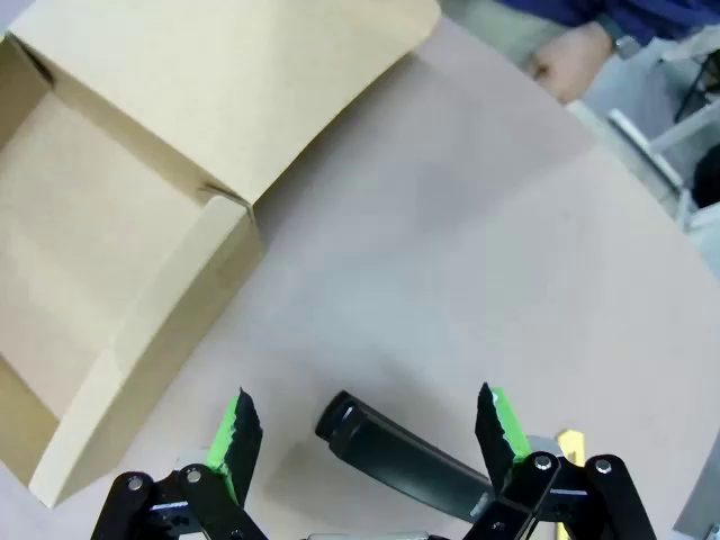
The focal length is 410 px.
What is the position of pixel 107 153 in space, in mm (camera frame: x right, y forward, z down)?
(-184, 248, -91)

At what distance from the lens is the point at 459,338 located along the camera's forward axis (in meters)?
0.265

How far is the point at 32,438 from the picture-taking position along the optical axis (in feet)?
0.569

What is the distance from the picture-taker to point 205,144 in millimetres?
173

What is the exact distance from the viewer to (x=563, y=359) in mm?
274

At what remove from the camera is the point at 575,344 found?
0.910 ft

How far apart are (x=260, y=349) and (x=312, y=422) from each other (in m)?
0.056

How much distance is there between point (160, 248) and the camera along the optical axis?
0.245 meters

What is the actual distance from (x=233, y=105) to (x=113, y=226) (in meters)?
0.132

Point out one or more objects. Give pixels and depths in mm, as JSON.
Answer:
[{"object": "box", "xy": [124, 224], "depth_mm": 243}, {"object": "stapler", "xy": [395, 450], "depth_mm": 200}]

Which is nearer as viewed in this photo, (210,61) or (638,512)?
(638,512)

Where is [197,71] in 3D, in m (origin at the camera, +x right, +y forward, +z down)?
(-0.085, 0.183, -0.108)

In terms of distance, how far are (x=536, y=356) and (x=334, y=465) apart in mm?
158

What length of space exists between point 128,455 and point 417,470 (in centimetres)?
18.4

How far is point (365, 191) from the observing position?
271 mm

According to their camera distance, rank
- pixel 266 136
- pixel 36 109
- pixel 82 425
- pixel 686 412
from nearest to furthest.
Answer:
pixel 82 425 < pixel 266 136 < pixel 36 109 < pixel 686 412

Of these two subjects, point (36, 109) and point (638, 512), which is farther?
point (36, 109)

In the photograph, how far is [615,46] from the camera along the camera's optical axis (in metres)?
0.347
